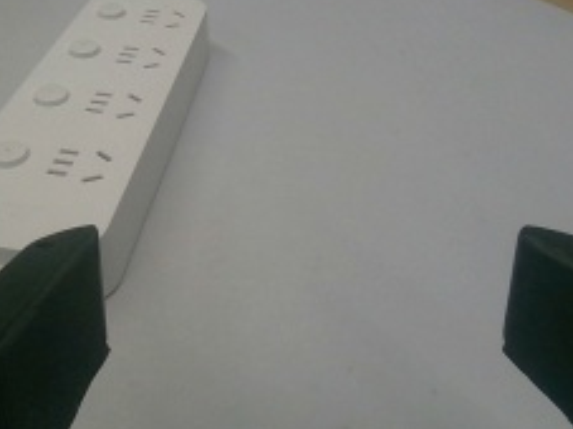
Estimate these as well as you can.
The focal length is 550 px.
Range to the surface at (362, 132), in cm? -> About 30.4 cm from the camera.
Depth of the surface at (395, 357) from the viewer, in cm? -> Depth: 20.7 cm.
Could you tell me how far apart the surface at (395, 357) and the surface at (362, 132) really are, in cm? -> Best guess: 13.8 cm.
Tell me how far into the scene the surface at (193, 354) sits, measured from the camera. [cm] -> That's 19.5 cm.
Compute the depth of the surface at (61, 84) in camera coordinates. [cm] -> Looks like 24.9 cm.
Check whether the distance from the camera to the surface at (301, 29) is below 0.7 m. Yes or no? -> Yes
